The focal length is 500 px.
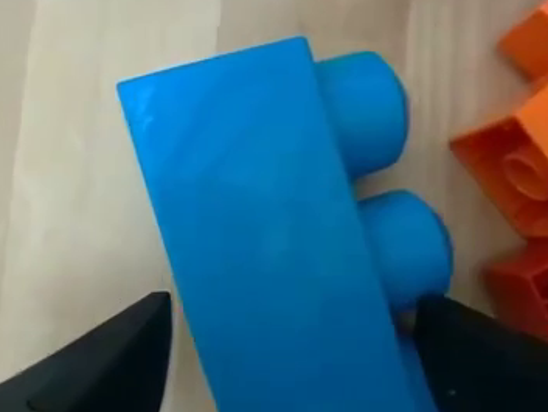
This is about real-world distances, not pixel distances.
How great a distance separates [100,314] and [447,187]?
8.7 cm

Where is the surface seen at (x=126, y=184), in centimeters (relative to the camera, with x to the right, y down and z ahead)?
(-3.4, -0.5, 11.6)

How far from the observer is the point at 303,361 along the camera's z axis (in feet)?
0.281

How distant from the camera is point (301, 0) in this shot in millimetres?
119

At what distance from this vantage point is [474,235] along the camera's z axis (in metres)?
0.121

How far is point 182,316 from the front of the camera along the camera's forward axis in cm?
11.7

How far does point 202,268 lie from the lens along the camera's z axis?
8.4 cm

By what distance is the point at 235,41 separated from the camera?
0.118 m

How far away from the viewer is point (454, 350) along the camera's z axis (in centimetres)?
9.1

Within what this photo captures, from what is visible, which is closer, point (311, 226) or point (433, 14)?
point (311, 226)

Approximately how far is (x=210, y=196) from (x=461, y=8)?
3.11 inches

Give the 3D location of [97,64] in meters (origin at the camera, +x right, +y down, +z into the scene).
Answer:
(-0.041, -0.033, 0.116)

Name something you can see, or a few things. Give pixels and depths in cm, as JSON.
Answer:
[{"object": "long blue brick", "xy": [261, 263], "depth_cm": 8.5}]

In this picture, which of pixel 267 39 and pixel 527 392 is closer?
pixel 527 392

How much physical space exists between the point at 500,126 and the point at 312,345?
5.6 cm

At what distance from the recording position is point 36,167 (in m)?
0.115

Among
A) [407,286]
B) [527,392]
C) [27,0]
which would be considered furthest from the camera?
[27,0]

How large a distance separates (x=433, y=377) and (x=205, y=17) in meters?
0.092
